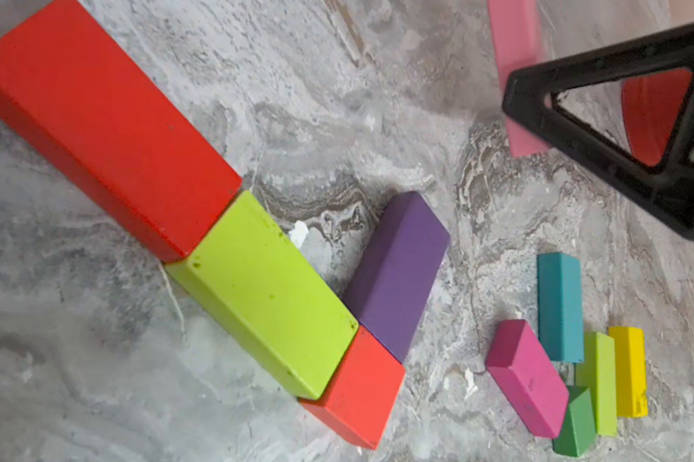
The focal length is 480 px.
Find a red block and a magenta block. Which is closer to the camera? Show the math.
Red block: at (53, 77), depth ≈ 10.9 cm
Magenta block: at (523, 372), depth ≈ 23.4 cm
Depths: 10.9 < 23.4
Answer: red block
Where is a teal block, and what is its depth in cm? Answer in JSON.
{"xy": [556, 266], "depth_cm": 27.8}
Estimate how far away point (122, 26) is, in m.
0.135
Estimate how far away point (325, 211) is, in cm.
17.9
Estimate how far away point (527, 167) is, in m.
0.290
